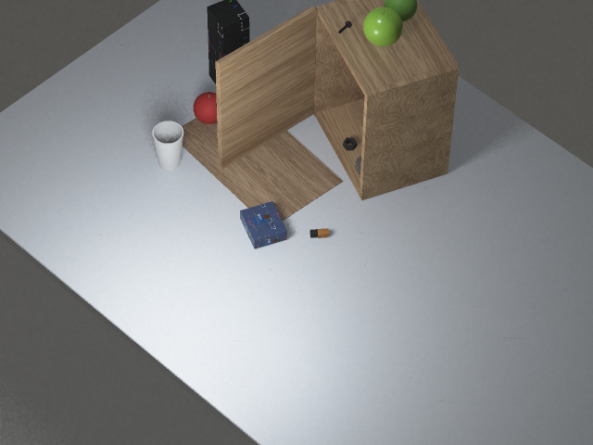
> I need to know which is nearer the camera, the spot at (x=510, y=65) or the spot at (x=233, y=58).
The spot at (x=233, y=58)
> The spot at (x=259, y=101) vs the spot at (x=13, y=310), which is nearer the lens?
The spot at (x=259, y=101)
> How far into the scene is the cup @ (x=168, y=144), counting from the camera, in metres? Round it.
4.5 m
> How far from the cup @ (x=168, y=144) is the spot at (x=272, y=324), in metres? Round it.
0.5 m
> How far is the box @ (x=263, y=224) from me, looking through this camera, in metres? Round it.
4.4 m
> what is distance of the spot at (x=272, y=324) to the camera
Answer in metres. Round it.
4.3 m
